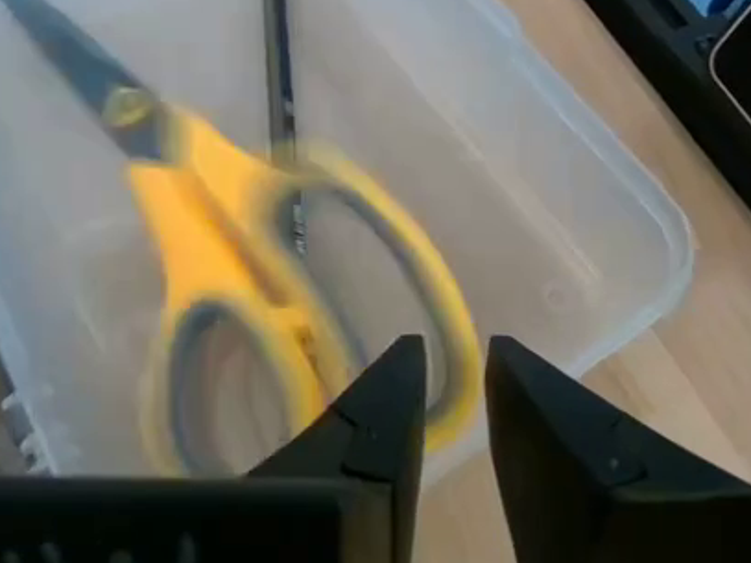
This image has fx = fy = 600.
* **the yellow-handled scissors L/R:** left
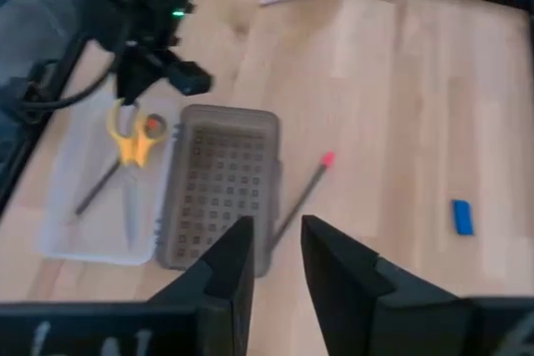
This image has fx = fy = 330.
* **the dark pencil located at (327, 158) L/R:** right
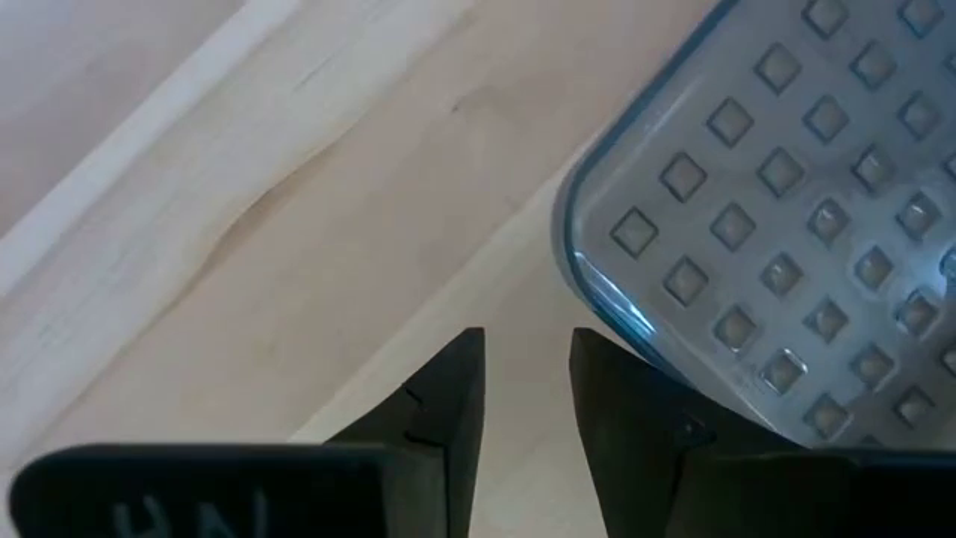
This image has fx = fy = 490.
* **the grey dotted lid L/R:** right
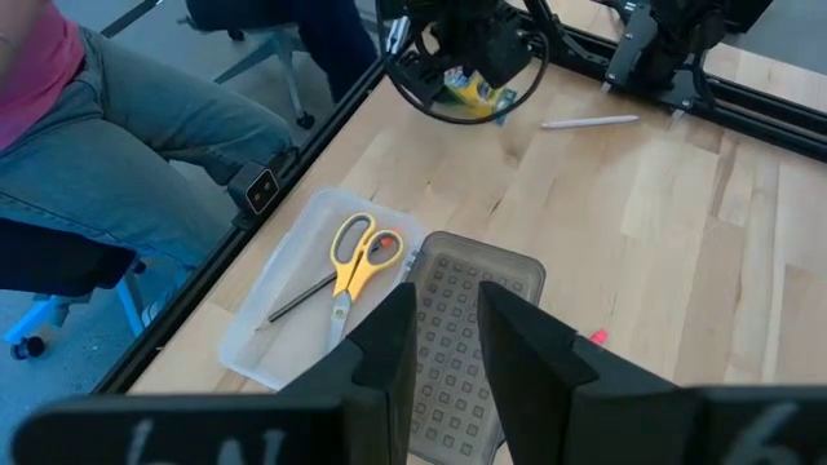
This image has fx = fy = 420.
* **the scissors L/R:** left
